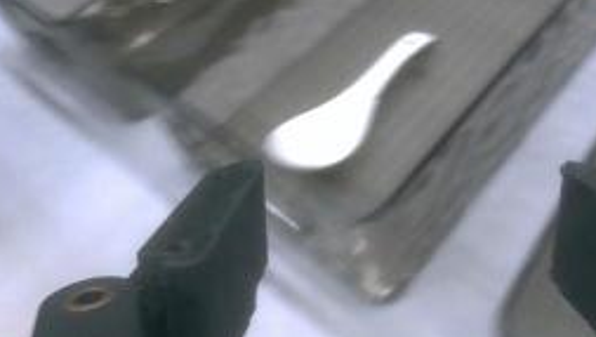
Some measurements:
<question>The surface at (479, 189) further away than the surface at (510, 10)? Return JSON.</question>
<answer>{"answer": false}</answer>
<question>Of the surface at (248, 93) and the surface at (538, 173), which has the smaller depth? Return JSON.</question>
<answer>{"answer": "surface at (538, 173)"}</answer>
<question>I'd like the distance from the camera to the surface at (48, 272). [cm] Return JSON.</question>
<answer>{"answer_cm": 27.7}</answer>
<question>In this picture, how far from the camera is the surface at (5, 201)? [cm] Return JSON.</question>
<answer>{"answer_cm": 31.3}</answer>
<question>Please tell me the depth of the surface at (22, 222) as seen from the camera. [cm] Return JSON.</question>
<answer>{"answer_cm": 30.1}</answer>
